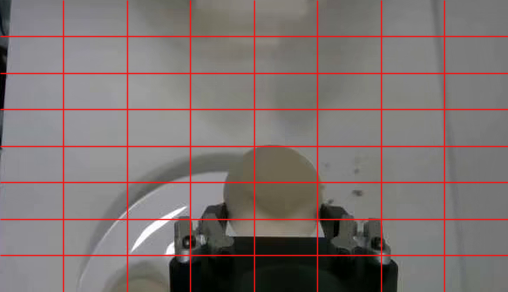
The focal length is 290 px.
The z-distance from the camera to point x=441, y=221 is 40.8 cm.
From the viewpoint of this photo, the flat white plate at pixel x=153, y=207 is 34.2 cm away.
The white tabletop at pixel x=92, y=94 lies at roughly 36.7 cm from the camera.
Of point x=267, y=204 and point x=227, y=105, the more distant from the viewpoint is point x=227, y=105.
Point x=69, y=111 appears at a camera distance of 36.2 cm.
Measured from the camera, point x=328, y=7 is 41.7 cm away.
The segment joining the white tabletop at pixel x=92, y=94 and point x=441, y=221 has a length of 51.5 cm.
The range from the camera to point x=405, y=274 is 39.5 cm.
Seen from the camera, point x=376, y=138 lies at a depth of 40.7 cm.
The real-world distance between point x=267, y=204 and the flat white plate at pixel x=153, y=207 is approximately 18.5 cm.
